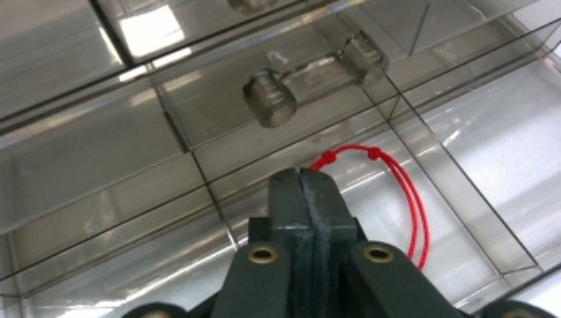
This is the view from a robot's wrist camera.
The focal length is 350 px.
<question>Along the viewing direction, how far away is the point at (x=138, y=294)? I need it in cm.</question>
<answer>11.4</answer>
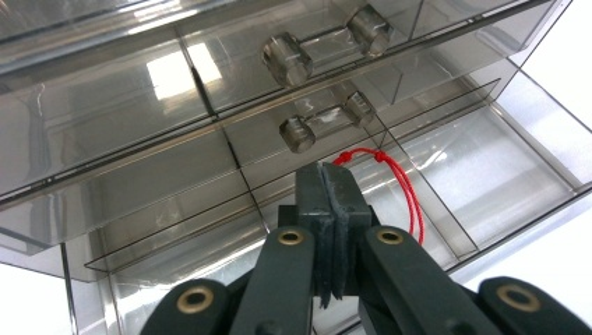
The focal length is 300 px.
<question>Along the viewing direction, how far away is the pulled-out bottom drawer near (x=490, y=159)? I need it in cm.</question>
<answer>16.2</answer>
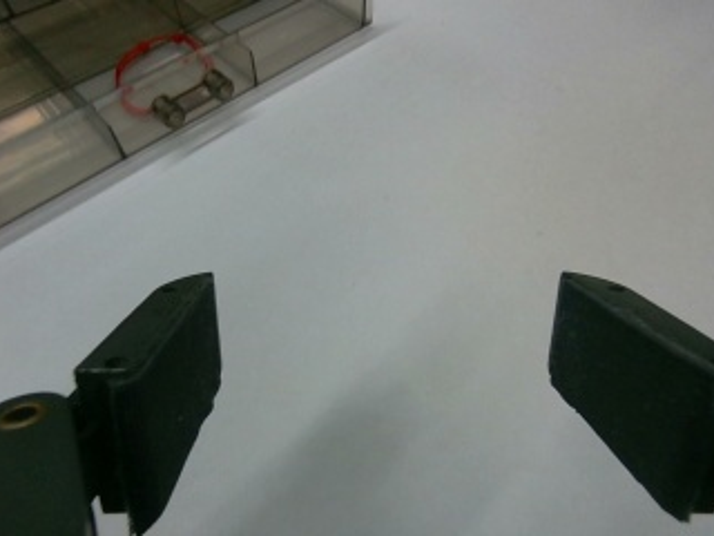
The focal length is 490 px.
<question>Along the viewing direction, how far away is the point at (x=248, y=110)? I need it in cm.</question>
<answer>22.6</answer>
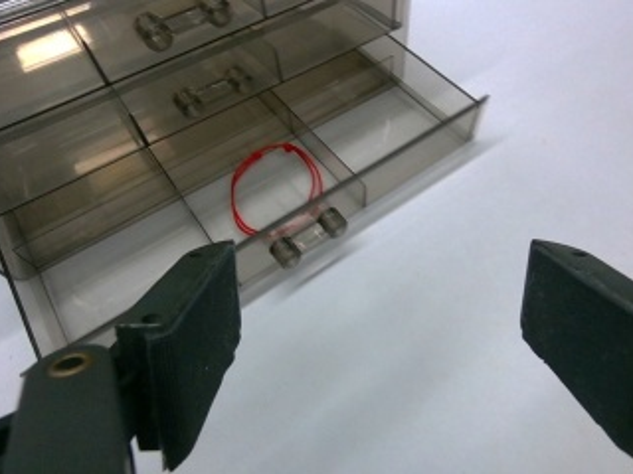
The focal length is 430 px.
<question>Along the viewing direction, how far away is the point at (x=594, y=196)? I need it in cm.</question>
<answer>21.0</answer>
